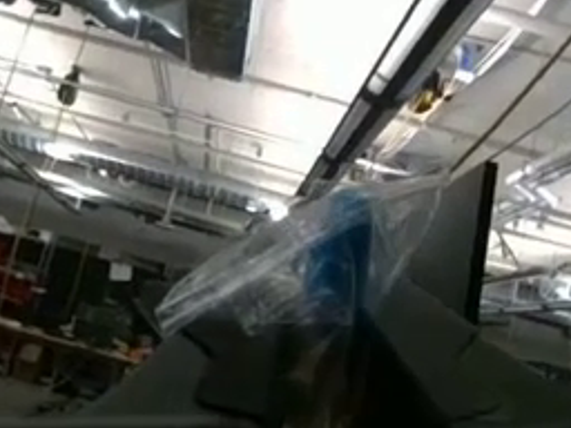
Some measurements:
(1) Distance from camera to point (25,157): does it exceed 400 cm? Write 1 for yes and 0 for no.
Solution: 1
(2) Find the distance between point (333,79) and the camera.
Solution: 413.0 cm
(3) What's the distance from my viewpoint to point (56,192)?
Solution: 521.0 cm
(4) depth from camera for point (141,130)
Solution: 530.8 cm
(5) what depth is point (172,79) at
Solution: 469.8 cm
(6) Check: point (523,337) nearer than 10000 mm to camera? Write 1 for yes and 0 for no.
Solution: 1
